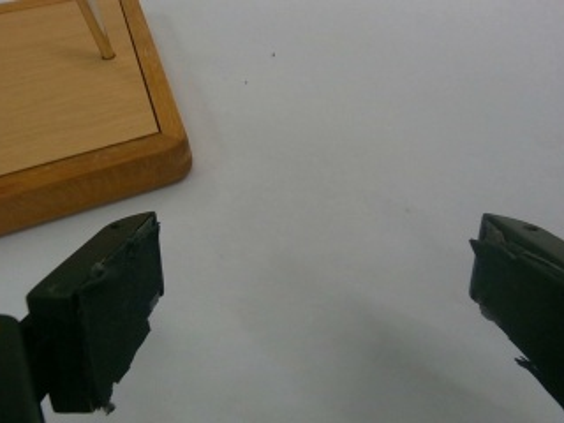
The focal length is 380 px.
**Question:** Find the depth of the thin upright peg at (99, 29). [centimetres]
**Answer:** 15.5

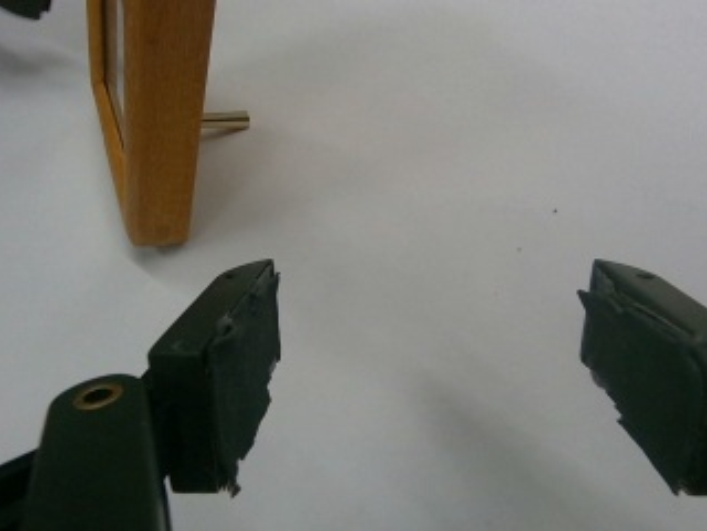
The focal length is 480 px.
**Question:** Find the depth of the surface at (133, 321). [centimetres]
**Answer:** 17.5

